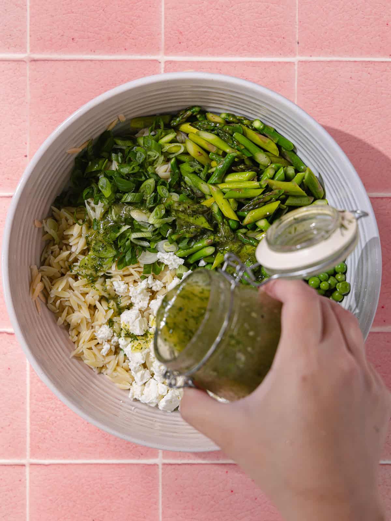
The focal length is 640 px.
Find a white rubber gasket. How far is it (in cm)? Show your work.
Location: (311, 251)
Endpoints: (263, 265), (356, 232)
Size in pixels = √((356 - 263)² + (265 - 232)²) = 99 px
True size ≈ 5.7 cm
Depth = focal length · true size / size in pixels = 640 · 5.7 / 99 = 36.8 cm
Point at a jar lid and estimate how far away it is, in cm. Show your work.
Location: (309, 241)
Endpoints: (257, 261), (367, 214)
Size in pixels = √((367 - 257)² + (261 - 214)²) = 120 px
True size ≈ 7.0 cm
Depth = focal length · true size / size in pixels = 640 · 7.0 / 120 = 37.3 cm
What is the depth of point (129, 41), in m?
0.58
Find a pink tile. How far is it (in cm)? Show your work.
Location: (245, 72)
Endpoints: (166, 61), (293, 79)
Size in pixels = √((293 - 166)² + (79 - 61)²) = 128 px
True size ≈ 11.6 cm
Depth = focal length · true size / size in pixels = 640 · 11.6 / 128 = 58.0 cm
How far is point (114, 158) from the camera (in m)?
0.54
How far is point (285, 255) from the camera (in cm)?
36.9
